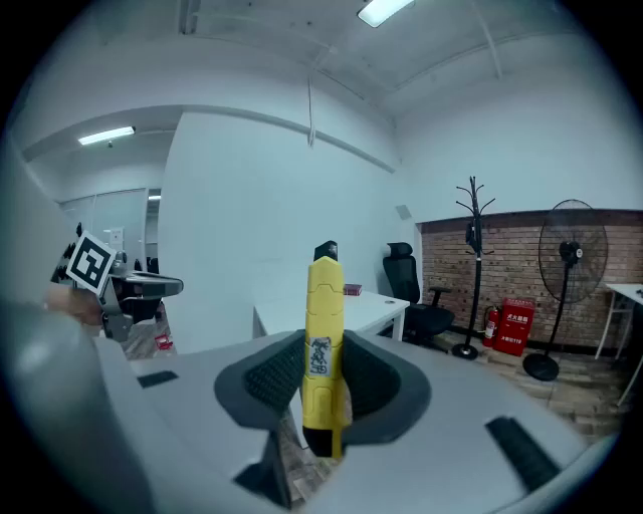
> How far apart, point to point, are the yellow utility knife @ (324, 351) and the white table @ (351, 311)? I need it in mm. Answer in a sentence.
The direct distance between the yellow utility knife @ (324, 351) and the white table @ (351, 311) works out to 777mm.
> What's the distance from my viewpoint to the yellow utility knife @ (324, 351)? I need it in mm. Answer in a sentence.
The z-distance from the camera to the yellow utility knife @ (324, 351) is 96mm.
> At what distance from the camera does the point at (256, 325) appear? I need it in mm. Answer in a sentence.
The point at (256, 325) has a depth from the camera of 973mm.
